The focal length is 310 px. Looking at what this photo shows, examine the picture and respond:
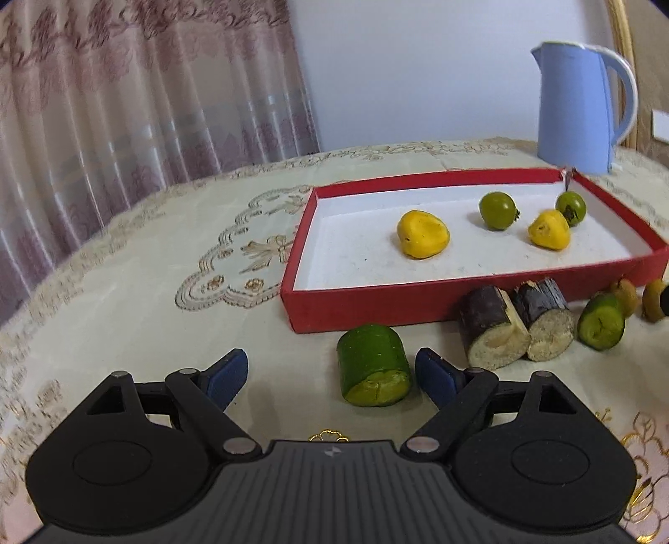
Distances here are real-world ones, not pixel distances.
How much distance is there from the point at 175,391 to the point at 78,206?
842mm

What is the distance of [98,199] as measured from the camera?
649 mm

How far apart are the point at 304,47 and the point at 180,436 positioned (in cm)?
144.1

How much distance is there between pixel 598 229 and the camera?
9.07 inches

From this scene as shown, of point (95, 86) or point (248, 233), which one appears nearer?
point (248, 233)

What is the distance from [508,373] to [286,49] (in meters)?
1.417

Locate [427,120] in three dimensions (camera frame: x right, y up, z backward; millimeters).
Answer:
(373, 614, -1074)

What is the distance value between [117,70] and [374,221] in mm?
893

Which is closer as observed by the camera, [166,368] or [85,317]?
[166,368]

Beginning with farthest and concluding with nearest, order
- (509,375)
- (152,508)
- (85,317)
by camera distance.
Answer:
(85,317)
(509,375)
(152,508)

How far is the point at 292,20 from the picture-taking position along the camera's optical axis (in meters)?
1.002

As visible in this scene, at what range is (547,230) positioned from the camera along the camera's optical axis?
0.213m

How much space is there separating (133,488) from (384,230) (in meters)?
0.276

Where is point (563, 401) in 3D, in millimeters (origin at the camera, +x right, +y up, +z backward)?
(66, -35, -66)

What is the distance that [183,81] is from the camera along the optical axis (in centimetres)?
76.8

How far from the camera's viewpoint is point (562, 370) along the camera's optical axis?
0.132 m

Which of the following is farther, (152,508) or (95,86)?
(95,86)

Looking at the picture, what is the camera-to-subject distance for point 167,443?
0.058 meters

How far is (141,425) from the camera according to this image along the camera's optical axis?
0.201ft

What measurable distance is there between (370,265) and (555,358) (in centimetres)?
15.3

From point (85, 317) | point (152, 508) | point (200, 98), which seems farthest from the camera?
point (200, 98)

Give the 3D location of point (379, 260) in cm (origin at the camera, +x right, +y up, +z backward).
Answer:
(3.8, 1.5, -24.9)

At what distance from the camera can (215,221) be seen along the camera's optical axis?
40.8 centimetres
